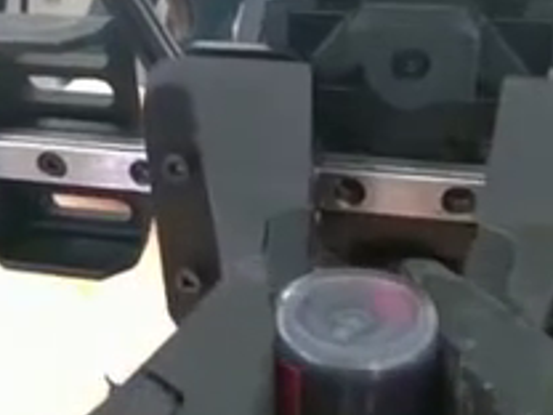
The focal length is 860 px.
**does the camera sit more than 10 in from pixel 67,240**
no

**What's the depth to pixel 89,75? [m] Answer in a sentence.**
Measured from the camera, pixel 89,75 is 0.168 m away.

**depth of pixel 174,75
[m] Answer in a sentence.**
Pixel 174,75 appears at a camera distance of 0.149 m.

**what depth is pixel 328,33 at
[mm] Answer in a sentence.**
Seen from the camera, pixel 328,33 lies at a depth of 157 mm.

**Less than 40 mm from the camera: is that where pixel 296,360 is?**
no

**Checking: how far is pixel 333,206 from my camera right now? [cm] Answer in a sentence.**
The z-distance from the camera to pixel 333,206 is 16.0 cm.

